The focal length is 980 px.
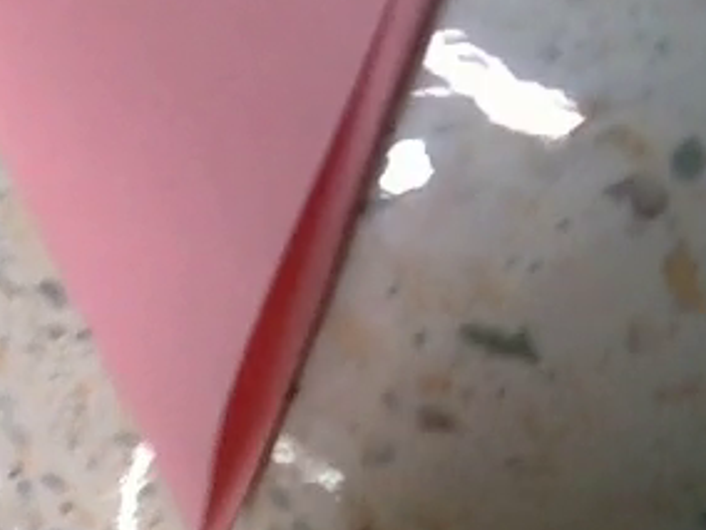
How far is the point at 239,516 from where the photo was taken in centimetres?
9.0

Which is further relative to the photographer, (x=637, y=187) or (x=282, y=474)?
(x=282, y=474)

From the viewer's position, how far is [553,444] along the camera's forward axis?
70 millimetres

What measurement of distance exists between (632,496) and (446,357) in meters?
0.016

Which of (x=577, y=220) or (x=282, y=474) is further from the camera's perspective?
(x=282, y=474)

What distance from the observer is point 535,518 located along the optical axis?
7.4cm

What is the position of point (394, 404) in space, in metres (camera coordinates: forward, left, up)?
(0.076, -0.003, -0.011)

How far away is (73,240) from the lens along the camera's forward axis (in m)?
0.080

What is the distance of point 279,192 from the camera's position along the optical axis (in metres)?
0.067

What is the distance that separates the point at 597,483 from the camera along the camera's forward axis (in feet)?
0.229

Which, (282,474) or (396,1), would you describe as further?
(282,474)

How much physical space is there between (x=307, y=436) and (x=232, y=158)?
0.026m

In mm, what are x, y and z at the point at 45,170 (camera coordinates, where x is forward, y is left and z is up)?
(78, 25, 8)

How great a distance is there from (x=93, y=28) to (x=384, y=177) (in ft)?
0.077

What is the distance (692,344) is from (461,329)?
0.050ft

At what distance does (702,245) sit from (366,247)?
0.073ft

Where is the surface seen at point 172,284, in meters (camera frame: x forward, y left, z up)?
(0.075, 0.014, -0.002)

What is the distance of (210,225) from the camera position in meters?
0.071

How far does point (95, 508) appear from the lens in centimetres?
10.1

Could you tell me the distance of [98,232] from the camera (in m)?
0.077
